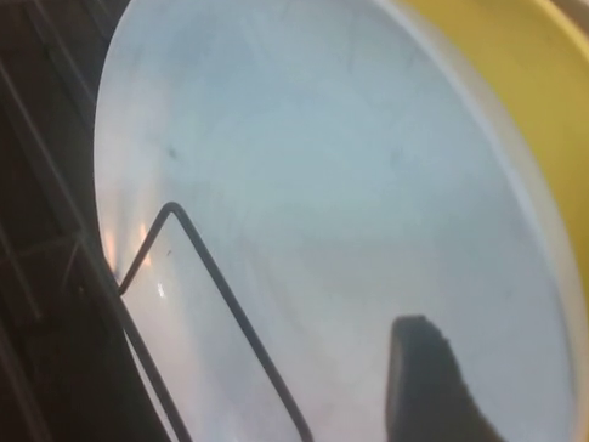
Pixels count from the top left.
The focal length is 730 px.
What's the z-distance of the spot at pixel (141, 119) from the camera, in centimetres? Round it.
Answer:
23 cm
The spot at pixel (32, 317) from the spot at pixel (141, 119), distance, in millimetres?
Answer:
90 mm
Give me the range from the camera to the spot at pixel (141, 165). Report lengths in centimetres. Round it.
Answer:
24 cm
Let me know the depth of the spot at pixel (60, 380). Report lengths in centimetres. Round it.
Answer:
26 cm
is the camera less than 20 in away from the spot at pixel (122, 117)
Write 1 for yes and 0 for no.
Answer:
1
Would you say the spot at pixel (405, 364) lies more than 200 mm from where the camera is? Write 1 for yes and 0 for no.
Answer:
0
